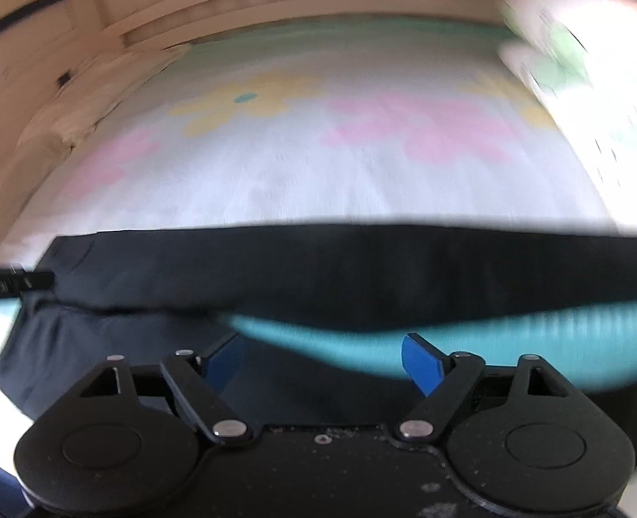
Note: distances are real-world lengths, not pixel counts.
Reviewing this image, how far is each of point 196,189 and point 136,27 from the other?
120.3 cm

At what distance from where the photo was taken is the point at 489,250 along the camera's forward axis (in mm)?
254

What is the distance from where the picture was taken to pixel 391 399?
0.642 feet

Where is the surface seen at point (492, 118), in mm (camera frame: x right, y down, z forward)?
(289, -238, 434)

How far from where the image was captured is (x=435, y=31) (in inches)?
30.39

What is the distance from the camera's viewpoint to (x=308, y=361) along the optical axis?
0.729ft

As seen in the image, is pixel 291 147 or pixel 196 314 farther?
pixel 291 147

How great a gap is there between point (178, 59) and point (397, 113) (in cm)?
97.6

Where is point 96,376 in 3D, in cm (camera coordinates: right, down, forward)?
(-6.6, 3.4, 7.2)

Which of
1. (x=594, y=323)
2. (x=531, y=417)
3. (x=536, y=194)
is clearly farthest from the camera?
(x=536, y=194)

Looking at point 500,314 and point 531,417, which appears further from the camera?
point 500,314

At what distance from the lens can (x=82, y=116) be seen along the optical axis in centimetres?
67.1

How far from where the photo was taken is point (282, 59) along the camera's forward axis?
0.708 metres

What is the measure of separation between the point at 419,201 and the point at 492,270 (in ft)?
0.414

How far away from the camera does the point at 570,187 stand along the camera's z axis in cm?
32.5

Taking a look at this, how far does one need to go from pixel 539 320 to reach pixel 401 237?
14.6cm

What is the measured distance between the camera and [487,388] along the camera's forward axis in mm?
77

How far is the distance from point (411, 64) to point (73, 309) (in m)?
0.767

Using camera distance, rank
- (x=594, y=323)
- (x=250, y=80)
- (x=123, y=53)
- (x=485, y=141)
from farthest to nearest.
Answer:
(x=123, y=53) → (x=250, y=80) → (x=485, y=141) → (x=594, y=323)

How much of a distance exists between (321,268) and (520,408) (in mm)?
212

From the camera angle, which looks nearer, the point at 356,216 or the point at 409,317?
the point at 409,317

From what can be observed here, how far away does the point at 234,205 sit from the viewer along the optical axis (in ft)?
1.241

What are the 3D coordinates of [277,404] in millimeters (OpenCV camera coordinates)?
(-29, 101, 203)
